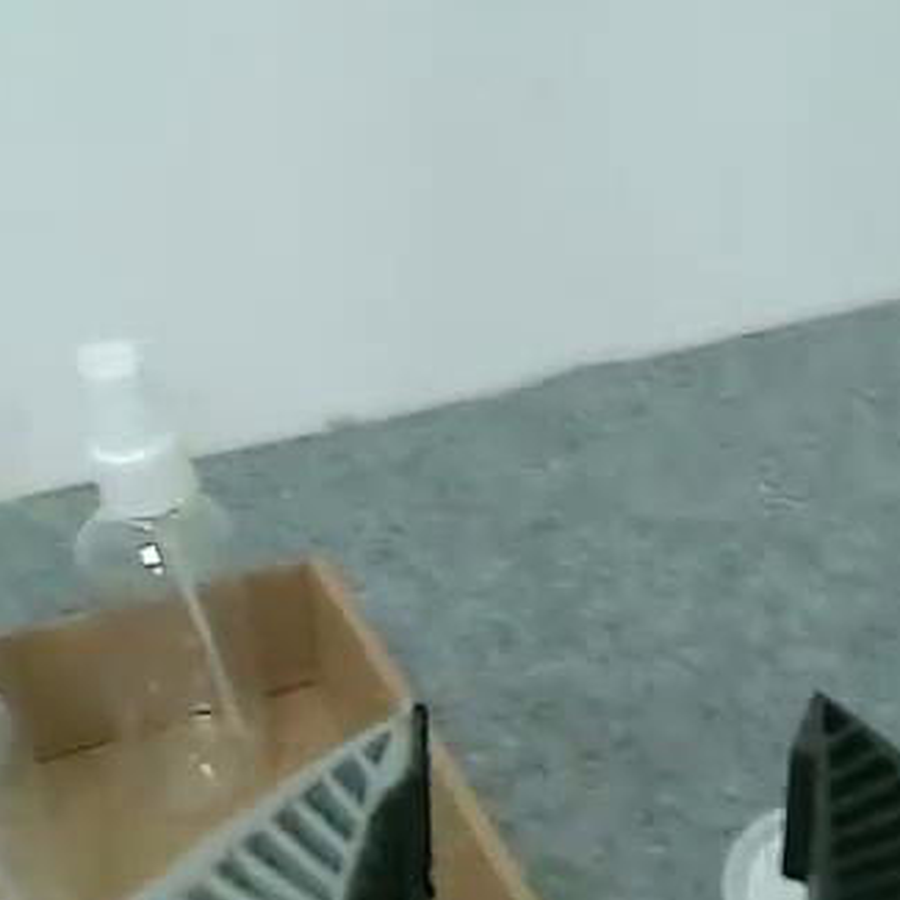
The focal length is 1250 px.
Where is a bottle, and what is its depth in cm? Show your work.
Pixel: (156, 541)
Endpoints: (87, 589), (228, 562)
Span in pixels = sqrt((228 - 87)**2 + (589 - 562)**2) = 144 px
True span ~ 4.0 cm
Distance = focal length * true span / span in pixels = 1250 * 4.0 / 144 = 34.7 cm
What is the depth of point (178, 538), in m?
0.354
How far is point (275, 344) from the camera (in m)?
0.552
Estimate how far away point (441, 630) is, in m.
0.462
